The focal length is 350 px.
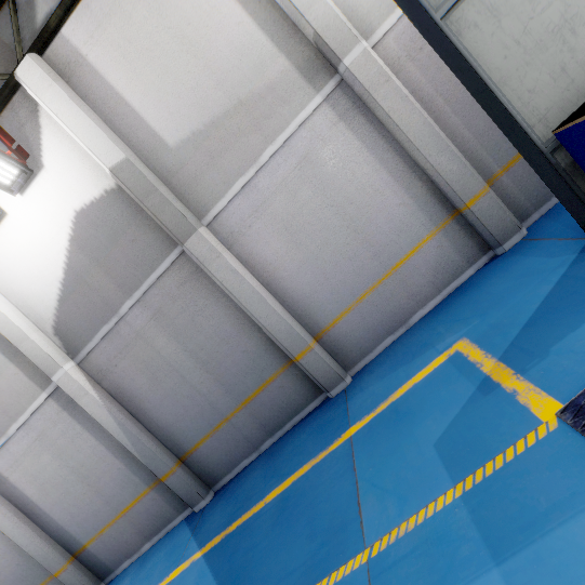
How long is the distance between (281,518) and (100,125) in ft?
22.8

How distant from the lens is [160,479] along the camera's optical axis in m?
7.17

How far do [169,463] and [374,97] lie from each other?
311 inches

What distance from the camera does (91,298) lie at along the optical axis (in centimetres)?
699

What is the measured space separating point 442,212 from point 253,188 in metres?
3.38

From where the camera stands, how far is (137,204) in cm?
663

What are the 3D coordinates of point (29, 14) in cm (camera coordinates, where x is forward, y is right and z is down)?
(640, -452, -476)

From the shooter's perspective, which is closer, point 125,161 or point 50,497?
point 125,161

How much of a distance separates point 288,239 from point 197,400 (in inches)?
149

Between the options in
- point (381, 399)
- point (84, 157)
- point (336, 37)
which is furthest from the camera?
point (84, 157)

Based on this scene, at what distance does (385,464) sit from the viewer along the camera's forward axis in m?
3.74

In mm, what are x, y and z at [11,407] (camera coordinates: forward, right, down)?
(7533, -6108, 2517)

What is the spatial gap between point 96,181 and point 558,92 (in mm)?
7098

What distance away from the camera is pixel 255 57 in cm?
608

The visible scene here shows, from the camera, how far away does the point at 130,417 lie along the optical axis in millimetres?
7196

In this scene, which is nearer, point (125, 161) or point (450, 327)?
point (450, 327)

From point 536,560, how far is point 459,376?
222 centimetres

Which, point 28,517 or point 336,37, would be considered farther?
point 28,517

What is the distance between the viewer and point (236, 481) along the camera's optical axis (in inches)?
272

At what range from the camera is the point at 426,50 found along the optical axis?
19.0ft

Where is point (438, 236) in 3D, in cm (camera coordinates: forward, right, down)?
(617, 260, -98)

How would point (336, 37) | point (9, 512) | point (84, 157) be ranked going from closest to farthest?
point (336, 37) → point (84, 157) → point (9, 512)

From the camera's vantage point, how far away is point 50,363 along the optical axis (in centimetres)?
703
